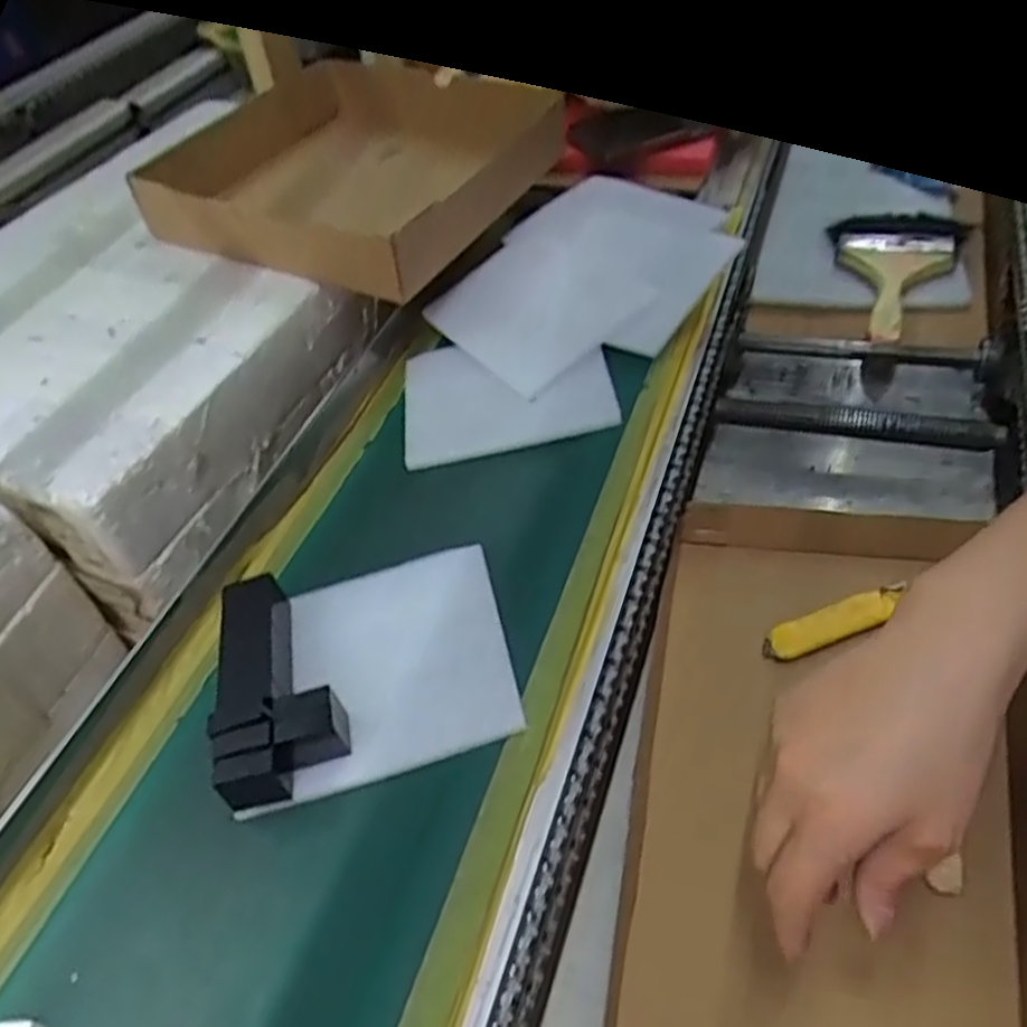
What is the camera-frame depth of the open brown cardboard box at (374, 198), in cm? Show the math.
Edge pixels: (129, 181), (562, 96)
Physical size parallel to the image plane ~ 31.5 cm
Size in pixels = sqrt((562 - 129)**2 + (181 - 96)**2) = 441 px
Focal length ~ 820 px
Distance from the camera = focal length * physical size / size in pixels = 820 * 31.5 / 441 = 58.6 cm
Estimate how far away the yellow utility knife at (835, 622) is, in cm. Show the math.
Edge pixels: (762, 648), (902, 593)
Physical size parallel to the image plane ~ 8.7 cm
Size in pixels = sqrt((902 - 762)**2 + (648 - 593)**2) = 150 px
Distance from the camera = focal length * physical size / size in pixels = 820 * 8.7 / 150 = 47.6 cm
